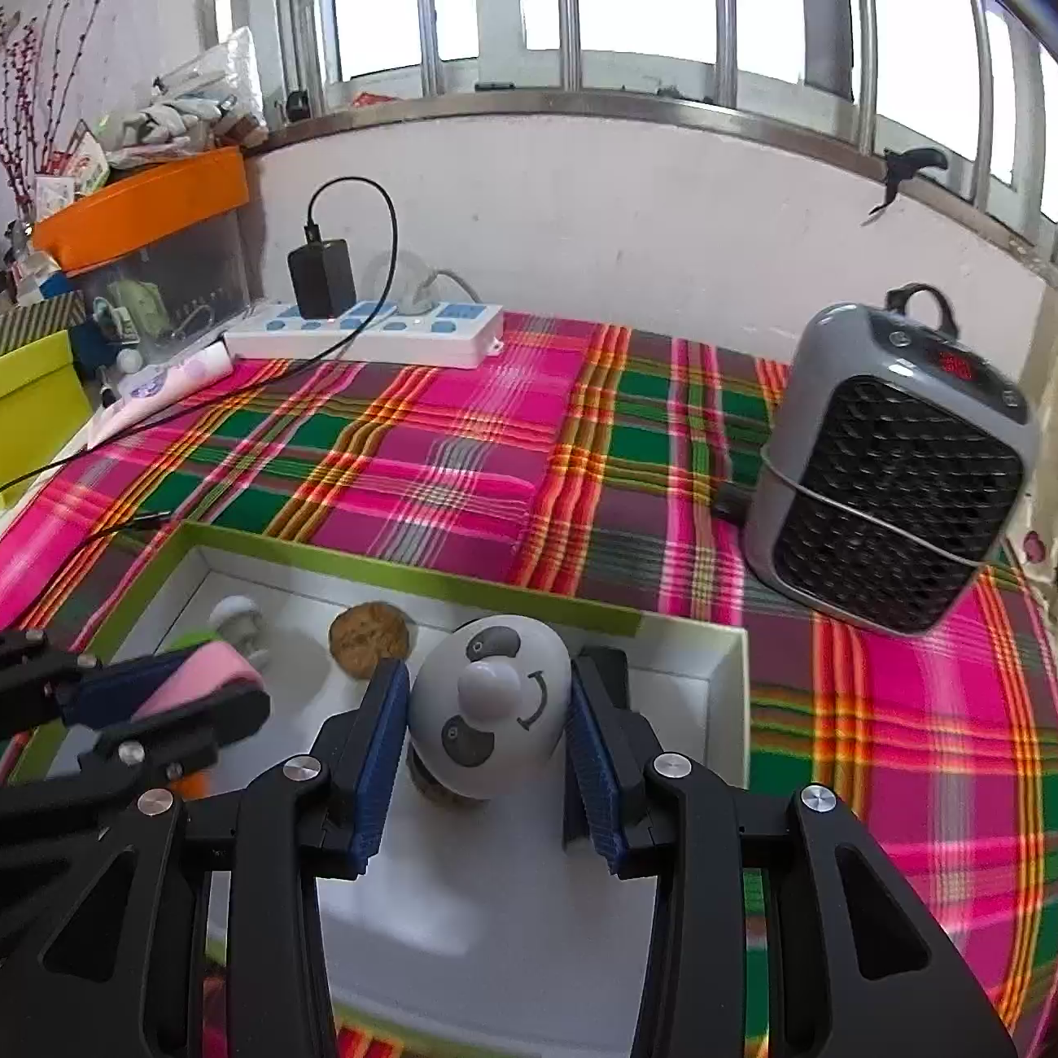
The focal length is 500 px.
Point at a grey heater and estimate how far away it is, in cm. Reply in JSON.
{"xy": [901, 449], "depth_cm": 12.5}
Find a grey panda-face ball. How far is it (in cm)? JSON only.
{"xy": [490, 696], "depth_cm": 10.2}
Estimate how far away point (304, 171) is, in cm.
41.8
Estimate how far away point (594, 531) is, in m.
0.231
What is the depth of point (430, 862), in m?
0.137
